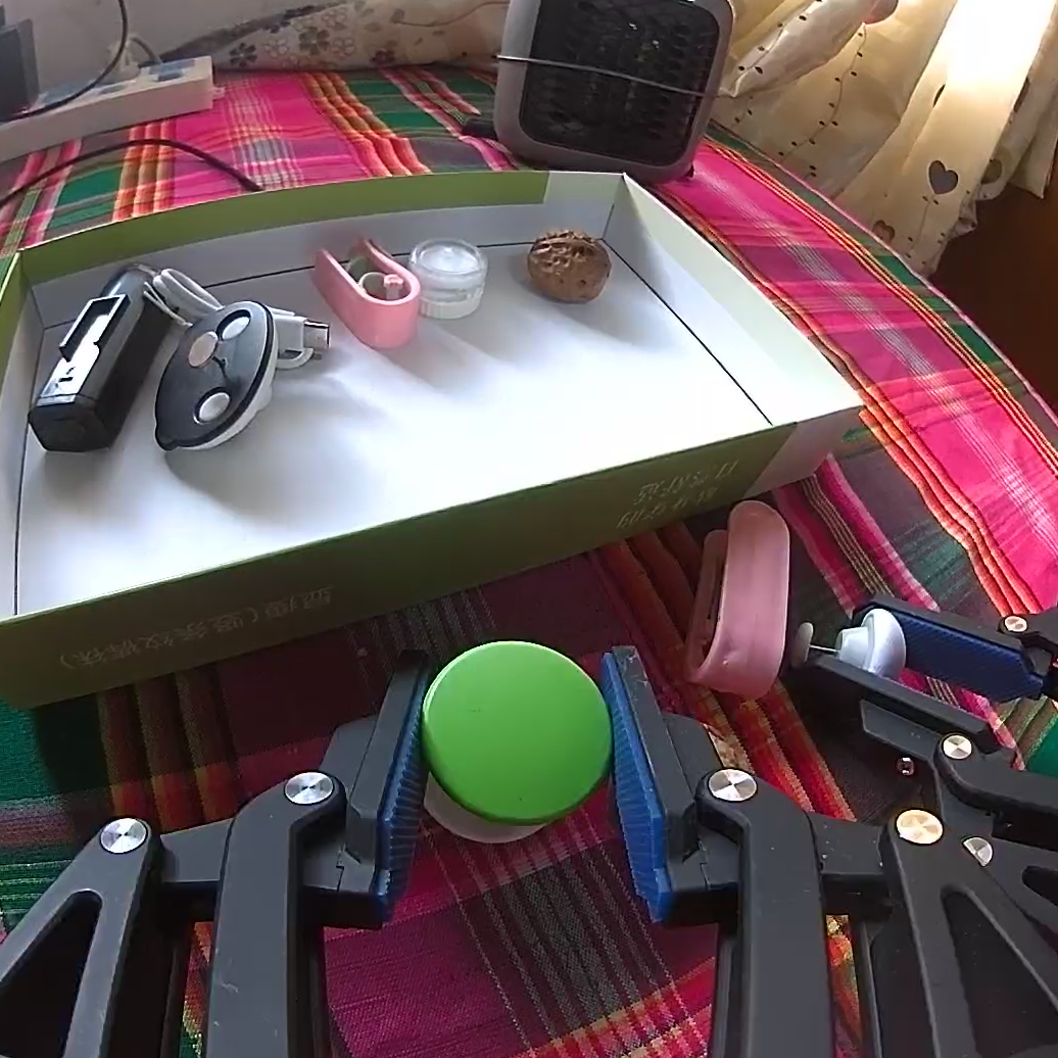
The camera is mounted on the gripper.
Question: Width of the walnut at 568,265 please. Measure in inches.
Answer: 1.2 inches

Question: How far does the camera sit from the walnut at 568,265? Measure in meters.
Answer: 0.213 meters

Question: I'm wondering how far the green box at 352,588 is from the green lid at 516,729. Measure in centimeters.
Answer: 4.6 centimeters

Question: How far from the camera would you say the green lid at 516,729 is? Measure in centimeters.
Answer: 10.0 centimeters

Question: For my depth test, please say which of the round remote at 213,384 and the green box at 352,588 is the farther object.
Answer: the round remote

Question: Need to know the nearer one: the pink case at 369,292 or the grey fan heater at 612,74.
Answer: the pink case

